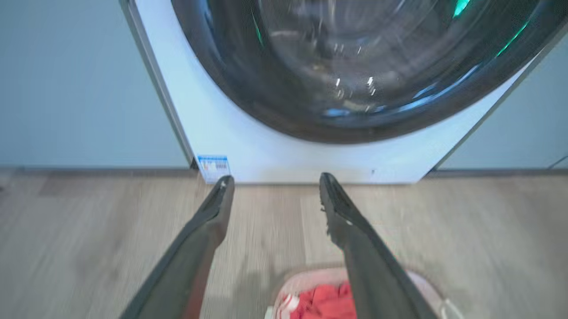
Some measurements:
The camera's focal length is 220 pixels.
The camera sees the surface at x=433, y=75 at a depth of 32.8 cm.
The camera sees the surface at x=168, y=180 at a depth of 62.4 cm.
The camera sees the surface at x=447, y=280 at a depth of 49.0 cm.
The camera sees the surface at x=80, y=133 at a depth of 44.0 cm.
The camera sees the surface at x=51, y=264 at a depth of 46.8 cm.
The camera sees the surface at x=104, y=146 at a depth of 47.6 cm.
